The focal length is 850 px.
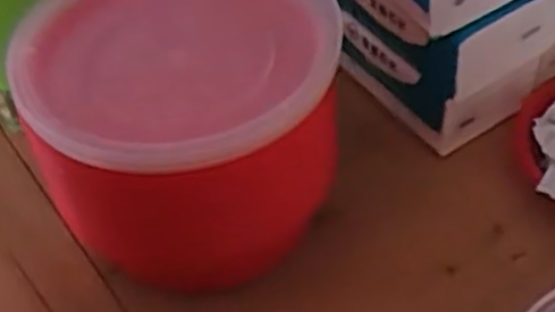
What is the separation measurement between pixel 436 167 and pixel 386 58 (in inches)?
3.36

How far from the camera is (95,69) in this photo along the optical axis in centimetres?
48.4

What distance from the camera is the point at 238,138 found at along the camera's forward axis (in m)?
0.421

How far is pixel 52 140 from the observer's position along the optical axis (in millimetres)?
432

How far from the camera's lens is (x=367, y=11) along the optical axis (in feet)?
1.912

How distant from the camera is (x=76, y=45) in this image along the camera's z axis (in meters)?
0.495

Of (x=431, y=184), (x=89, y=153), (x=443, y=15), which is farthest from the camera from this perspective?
(x=431, y=184)

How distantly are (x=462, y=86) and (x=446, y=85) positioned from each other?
1.3cm

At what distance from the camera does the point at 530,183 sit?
54.7cm

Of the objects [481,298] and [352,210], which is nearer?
[481,298]

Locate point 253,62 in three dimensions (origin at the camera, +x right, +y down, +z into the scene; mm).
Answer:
(-13, -52, 478)

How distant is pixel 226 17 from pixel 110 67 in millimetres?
73

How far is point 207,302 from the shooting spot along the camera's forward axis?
0.527 metres

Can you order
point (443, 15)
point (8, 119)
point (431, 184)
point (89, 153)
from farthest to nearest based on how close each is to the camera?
1. point (8, 119)
2. point (431, 184)
3. point (443, 15)
4. point (89, 153)

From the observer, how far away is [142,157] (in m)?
0.419

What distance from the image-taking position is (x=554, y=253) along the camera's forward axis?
1.687 ft

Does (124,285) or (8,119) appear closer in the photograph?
(124,285)

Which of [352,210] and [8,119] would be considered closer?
[352,210]

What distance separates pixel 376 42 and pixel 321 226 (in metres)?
0.139

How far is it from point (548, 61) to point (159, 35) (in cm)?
29.1

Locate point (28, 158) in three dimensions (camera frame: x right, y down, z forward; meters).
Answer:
(-0.174, 0.002, 0.618)

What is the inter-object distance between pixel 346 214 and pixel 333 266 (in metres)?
0.047

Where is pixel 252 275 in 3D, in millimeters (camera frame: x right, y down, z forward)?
(-16, 76, 542)
